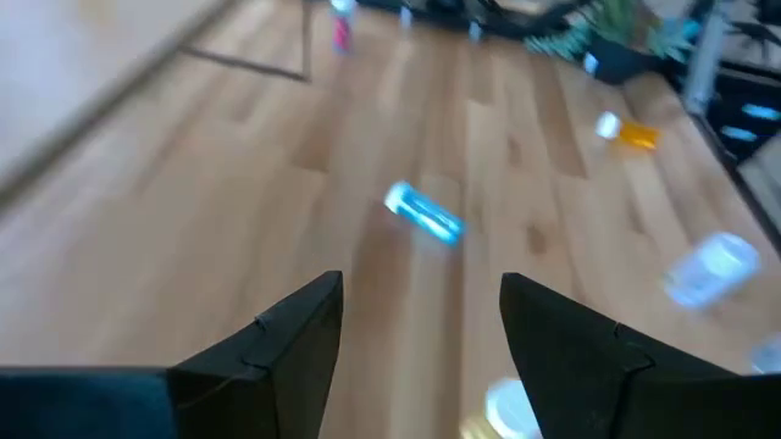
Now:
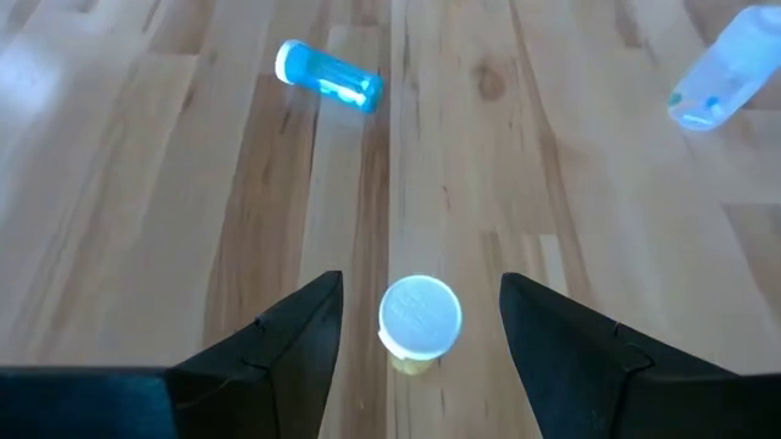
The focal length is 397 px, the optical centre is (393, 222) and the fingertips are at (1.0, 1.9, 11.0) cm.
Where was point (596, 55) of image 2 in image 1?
[613, 234]
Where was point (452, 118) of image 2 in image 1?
[509, 262]
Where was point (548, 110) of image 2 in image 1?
[578, 269]
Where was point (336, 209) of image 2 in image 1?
[425, 316]
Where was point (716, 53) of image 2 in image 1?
[698, 257]
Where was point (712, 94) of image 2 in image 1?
[695, 283]
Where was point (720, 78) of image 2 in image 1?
[702, 274]
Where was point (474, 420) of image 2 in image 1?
out of view
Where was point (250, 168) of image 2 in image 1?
[361, 271]
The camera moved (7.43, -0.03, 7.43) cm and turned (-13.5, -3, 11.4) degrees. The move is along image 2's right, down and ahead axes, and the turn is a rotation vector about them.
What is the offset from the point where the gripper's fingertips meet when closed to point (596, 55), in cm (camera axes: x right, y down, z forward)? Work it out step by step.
In image 1: (613, 234)
Lens distortion: small
Without the rotation = (613, 234) rotated by (13.5, 3, -11.4) degrees = (638, 89)
Shift in x = 638 - 596 = 42 px
Pixels from centre = 638 - 393 = 245 px
Depth = (focal length · move right - pixels from centre · move ahead) / shift = (397 · 7.43 - 245 · 7.43) / 42 = (2949.71 - 1820.35) / 42 = 1129.36 / 42 = 26.9 cm
Right of the camera ≈ 13.9 cm
Down from the camera ≈ -11.5 cm
Offset = (right, down, depth) - fingertips = (13.9, -11.5, 26.9) - (1.0, 1.9, 11.0) = (12.9, -13.4, 15.9) cm
Between the fingers? no
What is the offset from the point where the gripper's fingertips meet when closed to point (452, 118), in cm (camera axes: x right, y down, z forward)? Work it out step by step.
In image 1: (509, 262)
Lens distortion: small
Without the rotation = (509, 262) rotated by (13.5, 3, -11.4) degrees = (530, 142)
Shift in x = 530 - 452 = 78 px
Pixels from centre = 530 - 393 = 137 px
Depth = (focal length · move right - pixels from centre · move ahead) / shift = (397 · 7.43 - 137 · 7.43) / 78 = (2949.71 - 1017.91) / 78 = 1931.8 / 78 = 24.8 cm
Right of the camera = (x - centre x) · depth / focal length = (452 - 393) · 24.8 / 397 = 3.7 cm
Down from the camera = (y - centre y) · depth / focal length = (118 - 222) · 24.8 / 397 = -6.5 cm
Offset = (right, down, depth) - fingertips = (3.7, -6.5, 24.8) - (1.0, 1.9, 11.0) = (2.7, -8.4, 13.8) cm
Between the fingers? no
